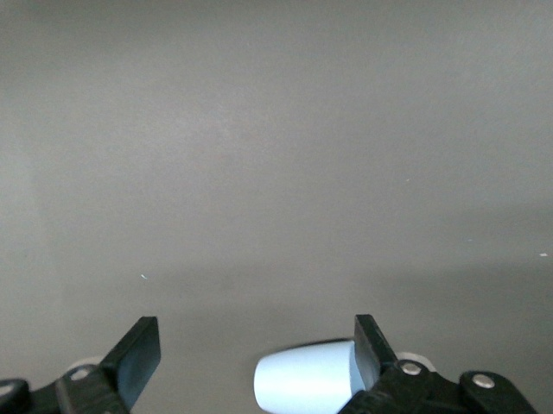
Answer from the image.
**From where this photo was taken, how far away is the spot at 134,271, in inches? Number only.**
16.9

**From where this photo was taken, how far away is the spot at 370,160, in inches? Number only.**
13.4

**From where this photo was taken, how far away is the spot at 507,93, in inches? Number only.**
11.9

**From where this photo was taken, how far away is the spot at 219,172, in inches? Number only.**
15.0

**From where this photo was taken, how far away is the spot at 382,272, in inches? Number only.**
13.8

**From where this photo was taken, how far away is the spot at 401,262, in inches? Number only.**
13.5

